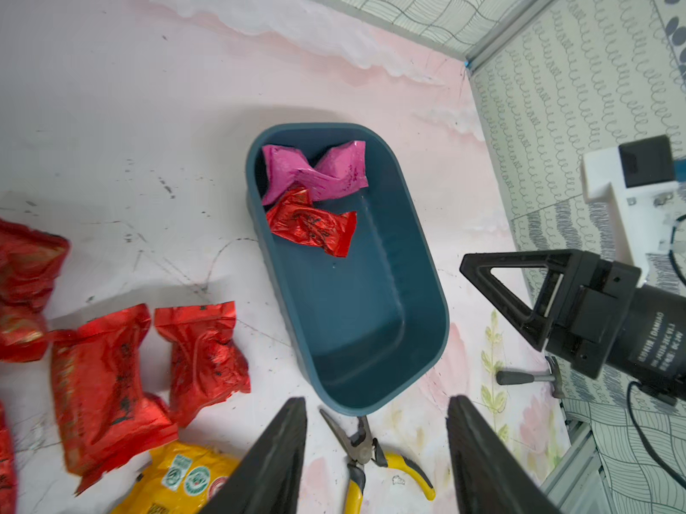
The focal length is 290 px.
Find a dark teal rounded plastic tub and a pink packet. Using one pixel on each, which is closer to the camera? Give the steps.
Dark teal rounded plastic tub: pixel (363, 307), depth ≈ 33.0 cm
Pink packet: pixel (335, 179), depth ≈ 27.9 cm
Comparison: 27.9 < 33.0
Answer: pink packet
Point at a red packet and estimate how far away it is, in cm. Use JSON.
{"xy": [209, 365], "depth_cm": 21.4}
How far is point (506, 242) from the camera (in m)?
0.526
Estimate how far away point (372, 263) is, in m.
0.350
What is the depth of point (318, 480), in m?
0.264
